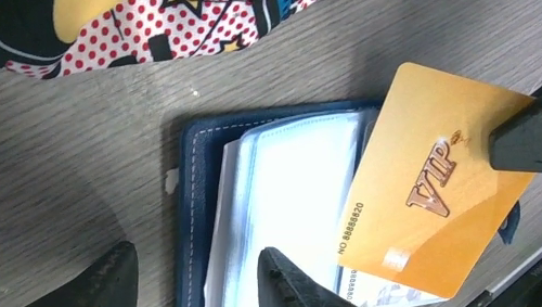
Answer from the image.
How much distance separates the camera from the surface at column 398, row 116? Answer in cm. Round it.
about 17 cm
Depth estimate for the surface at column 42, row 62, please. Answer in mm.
about 98 mm
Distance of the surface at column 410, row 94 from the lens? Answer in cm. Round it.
about 16 cm
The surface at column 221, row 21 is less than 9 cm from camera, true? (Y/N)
N
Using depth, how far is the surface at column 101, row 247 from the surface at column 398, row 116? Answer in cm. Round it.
about 11 cm
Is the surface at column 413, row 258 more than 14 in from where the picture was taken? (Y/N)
N
